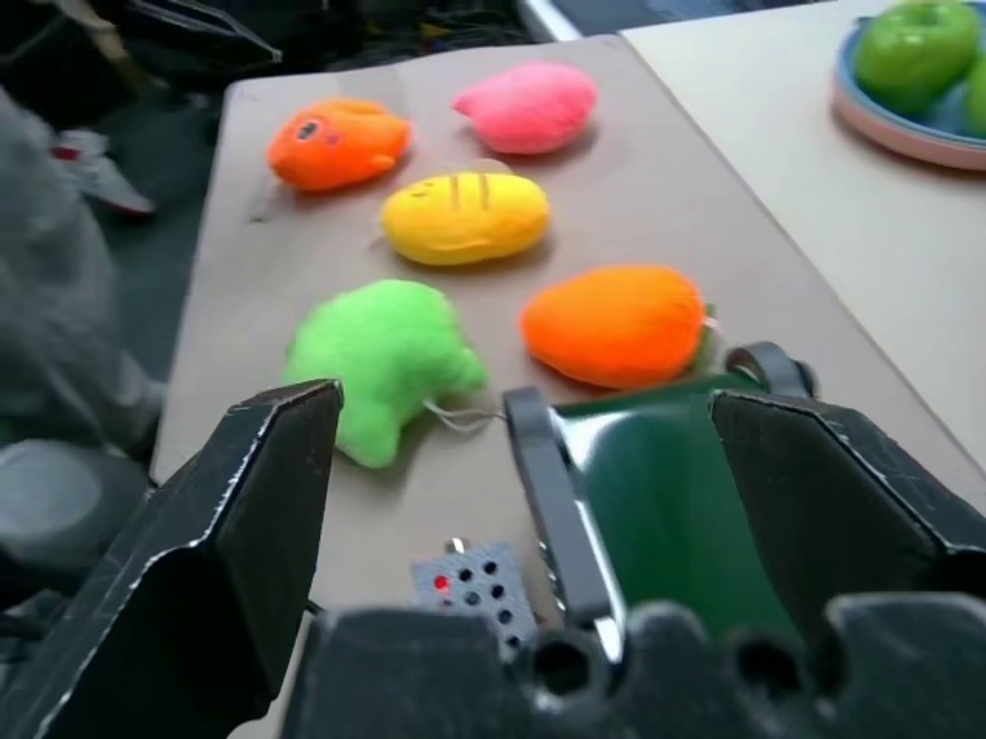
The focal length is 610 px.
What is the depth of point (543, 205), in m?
0.370
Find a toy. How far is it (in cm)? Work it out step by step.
Pixel: (335, 145)
Opposite edges: (266, 156), (410, 132)
Apparent span = √((410 − 266)² + (156 − 132)²) = 146 px
Real span ≈ 10.7 cm
Distance = focal length × real span / apparent span = 610 × 10.7 / 146 = 44.7 cm
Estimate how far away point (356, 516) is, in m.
0.274
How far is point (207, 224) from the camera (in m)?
0.432
